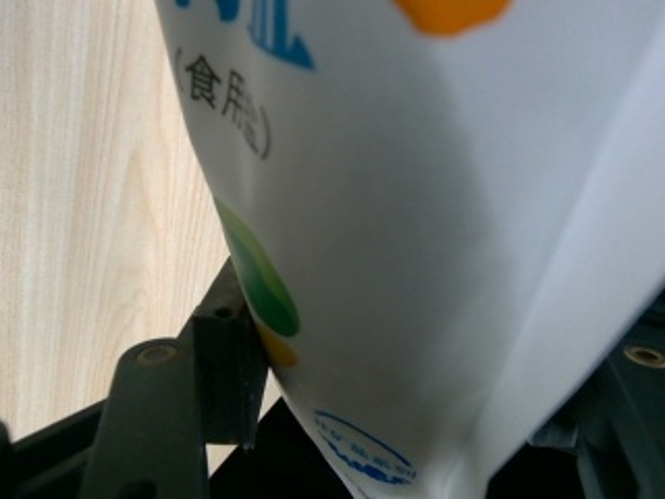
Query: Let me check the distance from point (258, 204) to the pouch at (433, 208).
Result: 2.6cm
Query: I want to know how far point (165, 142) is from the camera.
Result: 22.6cm
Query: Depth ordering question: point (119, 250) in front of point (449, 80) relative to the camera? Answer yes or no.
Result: no
